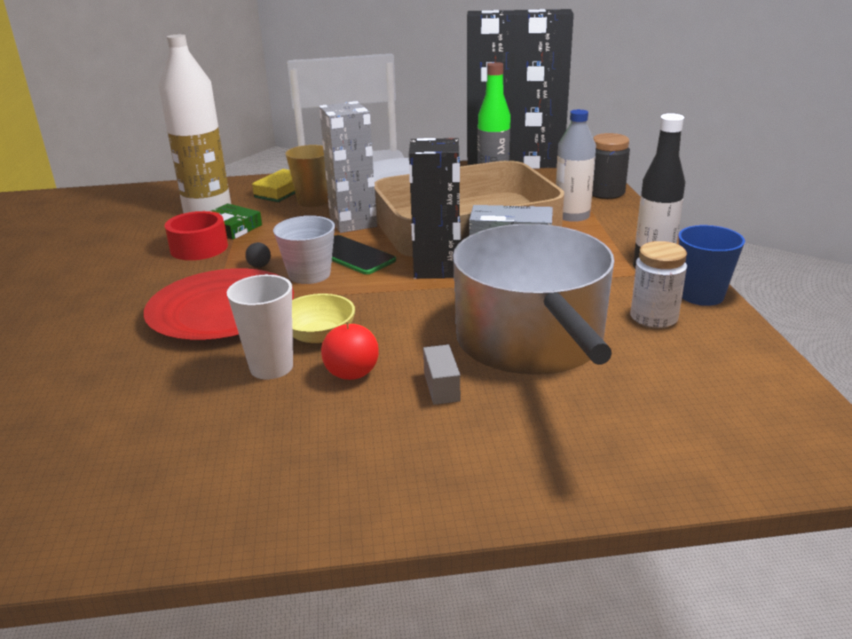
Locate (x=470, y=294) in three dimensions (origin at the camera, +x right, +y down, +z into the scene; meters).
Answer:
(0.054, -0.031, 0.933)

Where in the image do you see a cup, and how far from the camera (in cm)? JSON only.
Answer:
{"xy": [264, 323], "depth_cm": 90.4}

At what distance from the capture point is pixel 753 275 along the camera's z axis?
317.0 centimetres

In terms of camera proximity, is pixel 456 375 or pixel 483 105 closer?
pixel 456 375

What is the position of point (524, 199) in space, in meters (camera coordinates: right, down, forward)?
(0.183, -0.224, 1.438)

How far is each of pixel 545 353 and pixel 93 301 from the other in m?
0.675

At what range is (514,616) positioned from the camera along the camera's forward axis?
1.757 meters

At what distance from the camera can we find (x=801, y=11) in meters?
2.940

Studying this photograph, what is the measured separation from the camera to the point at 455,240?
114.1 cm

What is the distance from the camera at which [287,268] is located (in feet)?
3.831

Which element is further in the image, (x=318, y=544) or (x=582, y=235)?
(x=582, y=235)

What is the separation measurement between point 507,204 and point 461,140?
2.754 meters

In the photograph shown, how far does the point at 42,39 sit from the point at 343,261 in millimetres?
3028

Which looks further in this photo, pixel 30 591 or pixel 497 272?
pixel 497 272

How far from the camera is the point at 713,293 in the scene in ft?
3.497

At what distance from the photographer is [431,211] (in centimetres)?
111.9

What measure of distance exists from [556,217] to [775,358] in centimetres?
44.9

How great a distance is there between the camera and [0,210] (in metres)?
1.474
